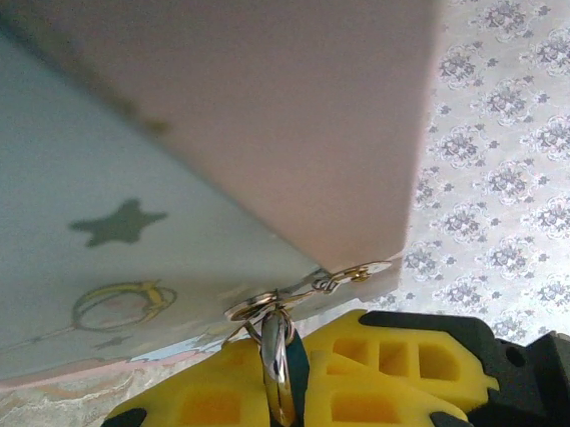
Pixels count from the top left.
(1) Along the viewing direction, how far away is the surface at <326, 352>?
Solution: It's roughly 8.5 cm from the lens.
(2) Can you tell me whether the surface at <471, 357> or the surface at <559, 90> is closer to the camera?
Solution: It's the surface at <471, 357>.
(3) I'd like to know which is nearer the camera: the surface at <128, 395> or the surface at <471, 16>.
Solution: It looks like the surface at <128, 395> is nearer.
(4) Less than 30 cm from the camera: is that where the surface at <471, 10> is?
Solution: no
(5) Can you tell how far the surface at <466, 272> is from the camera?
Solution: Close to 61.5 cm.
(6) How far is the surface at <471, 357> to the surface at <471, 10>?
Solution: They're about 59.9 cm apart.
